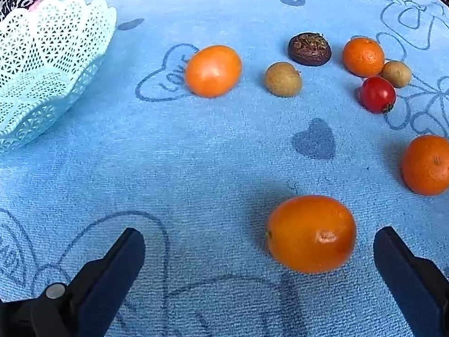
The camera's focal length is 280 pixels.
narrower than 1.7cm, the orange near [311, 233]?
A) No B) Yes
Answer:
A) No
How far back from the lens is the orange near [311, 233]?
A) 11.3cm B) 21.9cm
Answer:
A) 11.3cm
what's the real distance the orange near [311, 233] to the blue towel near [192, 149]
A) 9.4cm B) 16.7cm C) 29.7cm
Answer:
A) 9.4cm
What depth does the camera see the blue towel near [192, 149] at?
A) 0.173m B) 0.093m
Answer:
A) 0.173m
